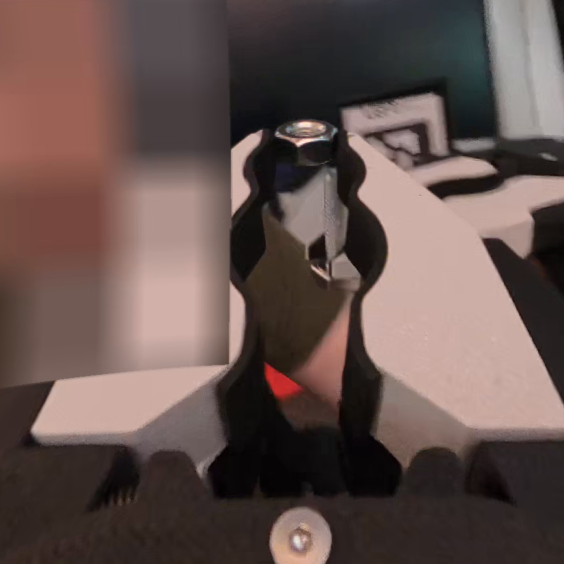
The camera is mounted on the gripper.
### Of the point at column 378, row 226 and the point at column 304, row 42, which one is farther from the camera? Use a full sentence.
Given the point at column 304, row 42 and the point at column 378, row 226, the farther one from the lens is the point at column 304, row 42.

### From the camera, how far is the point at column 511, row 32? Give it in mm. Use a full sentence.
Seen from the camera, the point at column 511, row 32 lies at a depth of 2385 millimeters.

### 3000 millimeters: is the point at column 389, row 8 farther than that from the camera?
No.

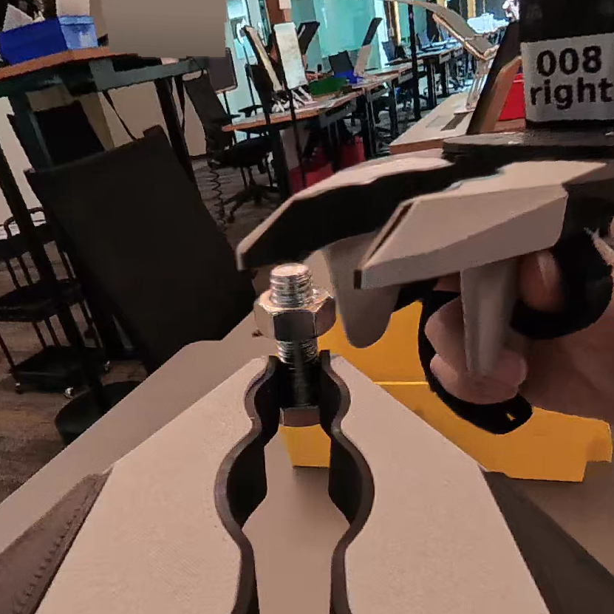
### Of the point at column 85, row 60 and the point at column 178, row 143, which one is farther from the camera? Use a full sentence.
Given the point at column 178, row 143 and the point at column 85, row 60, the farther one from the lens is the point at column 178, row 143.

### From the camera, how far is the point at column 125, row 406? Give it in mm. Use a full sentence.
Seen from the camera, the point at column 125, row 406 lies at a depth of 771 millimeters.

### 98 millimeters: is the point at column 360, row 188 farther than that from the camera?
Yes.

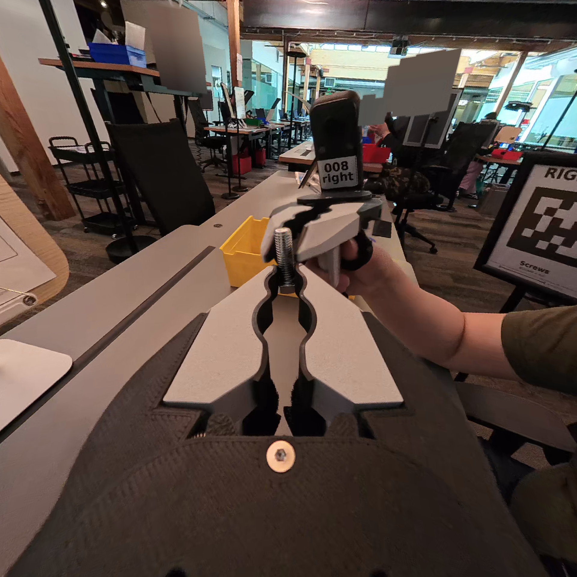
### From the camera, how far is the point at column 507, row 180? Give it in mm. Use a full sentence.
Seen from the camera, the point at column 507, row 180 lies at a depth of 3553 millimeters.

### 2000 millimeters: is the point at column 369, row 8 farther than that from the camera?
Yes.

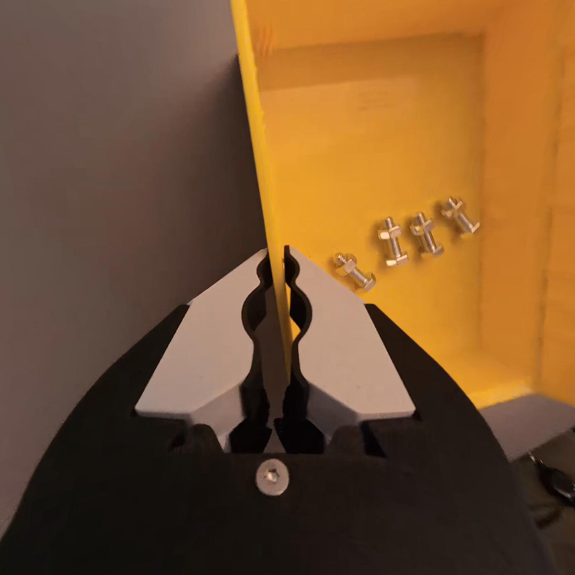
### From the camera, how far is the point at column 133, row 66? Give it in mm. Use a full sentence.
Seen from the camera, the point at column 133, row 66 lies at a depth of 173 millimeters.

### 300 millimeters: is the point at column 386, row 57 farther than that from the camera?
No.

